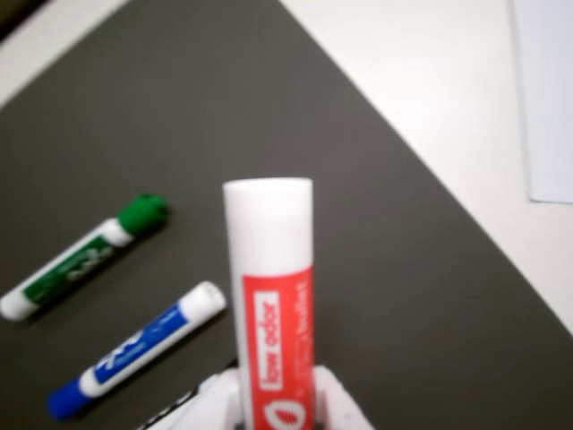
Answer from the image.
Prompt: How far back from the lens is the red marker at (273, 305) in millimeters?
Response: 71 millimetres

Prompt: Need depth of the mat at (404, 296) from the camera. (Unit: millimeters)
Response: 177 millimetres

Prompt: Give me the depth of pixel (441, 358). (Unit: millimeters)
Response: 169 millimetres

